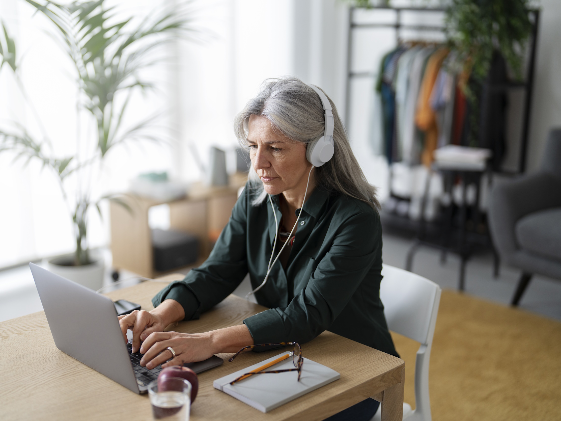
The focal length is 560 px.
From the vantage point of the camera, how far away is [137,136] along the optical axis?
3108 mm

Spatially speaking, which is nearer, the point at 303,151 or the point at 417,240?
the point at 303,151

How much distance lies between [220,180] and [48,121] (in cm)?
113

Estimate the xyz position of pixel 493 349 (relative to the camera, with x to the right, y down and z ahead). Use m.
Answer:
(0.99, 0.65, 2.64)

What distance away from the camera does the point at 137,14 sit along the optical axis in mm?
3791

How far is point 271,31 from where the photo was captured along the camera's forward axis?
451 cm

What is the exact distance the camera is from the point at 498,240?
313 centimetres

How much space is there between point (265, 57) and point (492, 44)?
1.77 m

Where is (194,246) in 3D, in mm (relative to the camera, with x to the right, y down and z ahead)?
(-525, 219, 3434)

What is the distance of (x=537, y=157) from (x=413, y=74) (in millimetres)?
1117

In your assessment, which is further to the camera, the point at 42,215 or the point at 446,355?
the point at 42,215

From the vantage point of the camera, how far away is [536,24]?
360 cm

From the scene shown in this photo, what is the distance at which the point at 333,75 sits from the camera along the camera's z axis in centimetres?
500

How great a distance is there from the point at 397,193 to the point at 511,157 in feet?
2.88

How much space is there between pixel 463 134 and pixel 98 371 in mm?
3251

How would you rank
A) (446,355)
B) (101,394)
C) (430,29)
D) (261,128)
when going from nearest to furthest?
(101,394) → (261,128) → (446,355) → (430,29)

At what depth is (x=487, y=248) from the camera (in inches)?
159

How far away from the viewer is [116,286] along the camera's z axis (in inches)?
134

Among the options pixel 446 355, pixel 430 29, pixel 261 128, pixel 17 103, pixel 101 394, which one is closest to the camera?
pixel 101 394

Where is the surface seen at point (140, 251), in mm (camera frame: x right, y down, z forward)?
(-796, 234, 3214)

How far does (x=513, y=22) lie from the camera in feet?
11.2

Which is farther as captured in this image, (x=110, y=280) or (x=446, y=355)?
(x=110, y=280)

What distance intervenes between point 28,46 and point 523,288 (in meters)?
3.16
